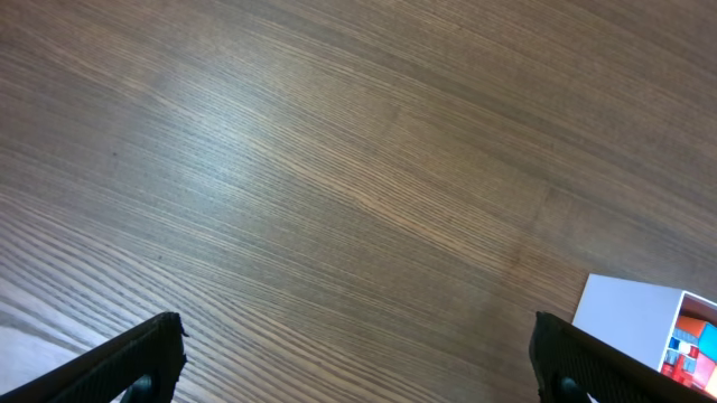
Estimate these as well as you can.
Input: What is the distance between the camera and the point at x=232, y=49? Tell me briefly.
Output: The point at x=232, y=49 sits 32.7cm from the camera.
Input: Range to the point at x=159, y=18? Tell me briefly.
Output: The estimated depth of the point at x=159, y=18 from the camera is 32.3cm.
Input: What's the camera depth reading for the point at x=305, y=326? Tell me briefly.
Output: Looking through the camera, the point at x=305, y=326 is about 31.4cm away.
